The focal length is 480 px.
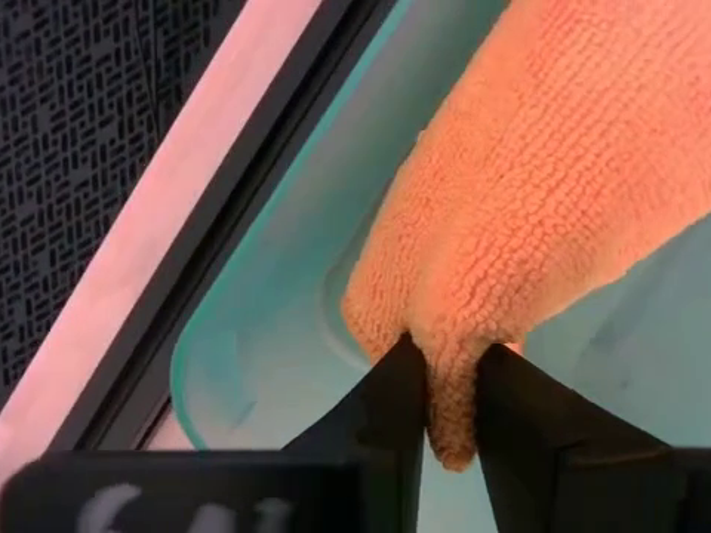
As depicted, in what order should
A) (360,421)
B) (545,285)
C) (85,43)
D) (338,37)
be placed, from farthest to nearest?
(85,43)
(338,37)
(545,285)
(360,421)

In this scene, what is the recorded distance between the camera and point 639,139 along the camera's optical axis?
0.098m

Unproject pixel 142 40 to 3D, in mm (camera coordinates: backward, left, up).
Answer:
(-424, 180, 192)

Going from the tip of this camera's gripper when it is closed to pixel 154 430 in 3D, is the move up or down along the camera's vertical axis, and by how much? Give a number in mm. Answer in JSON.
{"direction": "down", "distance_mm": 33}

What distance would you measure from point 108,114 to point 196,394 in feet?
1.202

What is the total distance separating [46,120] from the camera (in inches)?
17.43

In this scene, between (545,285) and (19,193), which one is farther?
(19,193)

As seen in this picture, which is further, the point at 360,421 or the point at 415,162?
the point at 415,162

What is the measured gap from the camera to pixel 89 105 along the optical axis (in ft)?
1.432

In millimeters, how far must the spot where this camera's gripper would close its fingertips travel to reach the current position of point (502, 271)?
25

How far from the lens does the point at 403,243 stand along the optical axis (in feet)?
0.361

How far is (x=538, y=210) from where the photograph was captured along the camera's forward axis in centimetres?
9.8

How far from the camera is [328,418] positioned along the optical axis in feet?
0.221

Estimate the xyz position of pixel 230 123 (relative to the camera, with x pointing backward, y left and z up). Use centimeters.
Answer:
(-14.3, 3.6, 4.2)

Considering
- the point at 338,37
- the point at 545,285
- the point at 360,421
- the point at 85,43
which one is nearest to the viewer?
the point at 360,421

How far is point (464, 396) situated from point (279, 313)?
0.072 m

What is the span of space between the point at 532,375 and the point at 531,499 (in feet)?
0.067

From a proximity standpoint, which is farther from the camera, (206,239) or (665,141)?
(206,239)

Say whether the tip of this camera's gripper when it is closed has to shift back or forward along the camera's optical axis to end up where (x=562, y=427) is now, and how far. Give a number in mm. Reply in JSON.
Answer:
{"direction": "back", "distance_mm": 47}

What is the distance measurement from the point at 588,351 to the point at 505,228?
0.061m

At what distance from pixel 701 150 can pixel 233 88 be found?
4.81 inches

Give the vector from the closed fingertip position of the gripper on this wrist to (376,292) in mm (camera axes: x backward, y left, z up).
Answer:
(-5, 15, 14)

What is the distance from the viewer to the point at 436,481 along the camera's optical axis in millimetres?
147

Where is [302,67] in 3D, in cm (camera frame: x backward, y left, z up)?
(-13.9, 1.5, 5.7)

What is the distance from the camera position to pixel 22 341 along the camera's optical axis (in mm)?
454

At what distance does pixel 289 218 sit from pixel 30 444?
114mm

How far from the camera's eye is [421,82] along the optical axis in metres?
0.135
